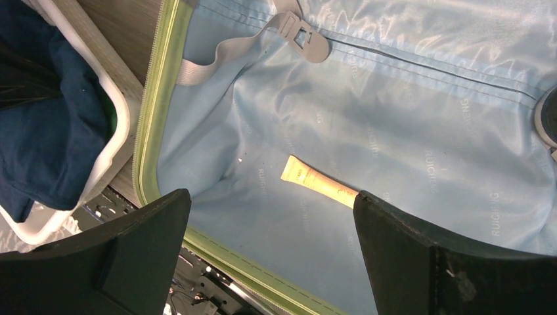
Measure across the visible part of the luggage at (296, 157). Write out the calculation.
Real span ≈ 36.0 cm
Edges: (134, 157), (550, 157)
Apparent span = 550 - 134 = 416 px
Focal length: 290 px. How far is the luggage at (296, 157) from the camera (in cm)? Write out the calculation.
Depth = focal length × real span / apparent span = 290 × 36.0 / 416 = 25.1 cm
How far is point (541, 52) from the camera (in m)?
0.228
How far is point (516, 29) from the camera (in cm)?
22.8
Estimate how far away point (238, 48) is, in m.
0.281
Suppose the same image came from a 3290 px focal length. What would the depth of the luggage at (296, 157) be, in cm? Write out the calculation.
Depth = focal length × real span / apparent span = 3290 × 36.0 / 416 = 284.7 cm
